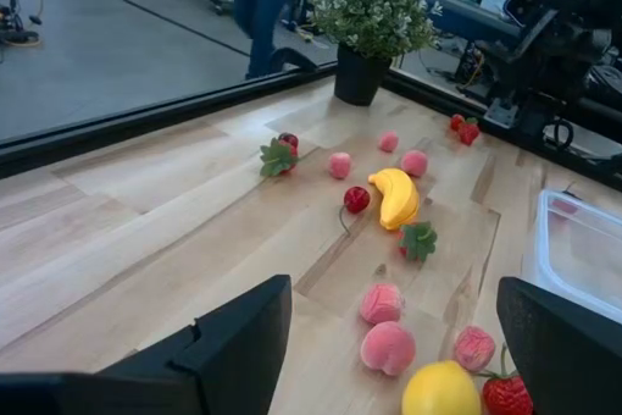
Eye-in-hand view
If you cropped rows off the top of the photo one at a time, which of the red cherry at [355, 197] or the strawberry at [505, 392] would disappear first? The red cherry
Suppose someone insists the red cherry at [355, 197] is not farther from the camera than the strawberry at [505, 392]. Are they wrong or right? Wrong
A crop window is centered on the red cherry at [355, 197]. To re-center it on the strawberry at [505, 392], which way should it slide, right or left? Right
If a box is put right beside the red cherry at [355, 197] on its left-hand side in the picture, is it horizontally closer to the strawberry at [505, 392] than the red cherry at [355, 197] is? No
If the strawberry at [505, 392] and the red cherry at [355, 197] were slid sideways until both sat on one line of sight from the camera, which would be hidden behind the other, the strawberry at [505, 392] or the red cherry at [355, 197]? The red cherry
